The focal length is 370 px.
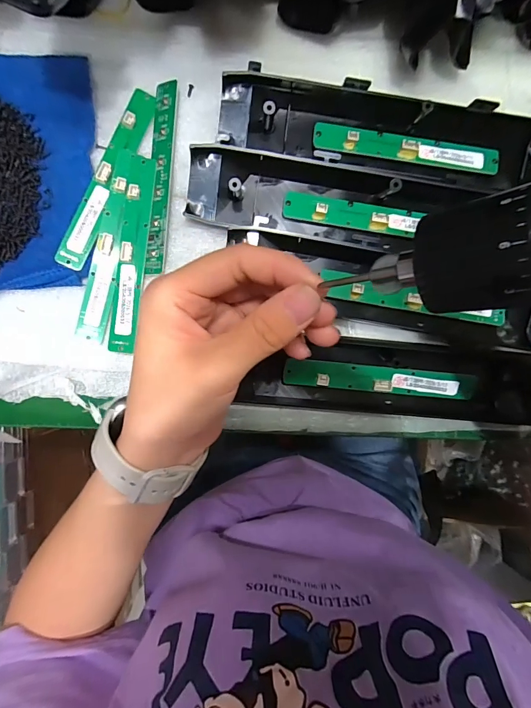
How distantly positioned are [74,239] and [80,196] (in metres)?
0.031

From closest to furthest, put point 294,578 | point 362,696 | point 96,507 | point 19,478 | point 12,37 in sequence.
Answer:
point 362,696, point 96,507, point 294,578, point 12,37, point 19,478

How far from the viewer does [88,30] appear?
267 mm

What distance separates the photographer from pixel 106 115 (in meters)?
0.268

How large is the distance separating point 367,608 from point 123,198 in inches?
12.23

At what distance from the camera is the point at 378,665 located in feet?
0.621

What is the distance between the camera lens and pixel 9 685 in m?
0.221

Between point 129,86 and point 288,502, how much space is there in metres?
0.377

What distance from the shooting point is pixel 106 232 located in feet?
0.856

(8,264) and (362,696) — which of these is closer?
(362,696)

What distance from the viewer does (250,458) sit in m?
0.480

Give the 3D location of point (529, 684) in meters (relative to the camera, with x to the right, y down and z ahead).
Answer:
(0.127, 0.159, 0.179)

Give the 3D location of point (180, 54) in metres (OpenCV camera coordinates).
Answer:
(-0.063, -0.221, 0.275)

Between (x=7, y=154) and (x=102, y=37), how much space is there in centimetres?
11.1

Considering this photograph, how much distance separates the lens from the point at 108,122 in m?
0.268

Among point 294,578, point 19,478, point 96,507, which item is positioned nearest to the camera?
point 96,507

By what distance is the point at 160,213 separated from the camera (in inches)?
10.35

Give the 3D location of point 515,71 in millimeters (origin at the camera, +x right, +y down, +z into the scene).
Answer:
(192, -217, 292)

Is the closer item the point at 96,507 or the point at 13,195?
the point at 96,507

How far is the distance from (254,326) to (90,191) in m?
0.188

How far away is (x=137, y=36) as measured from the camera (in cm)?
27.2

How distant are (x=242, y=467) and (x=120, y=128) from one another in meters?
0.379
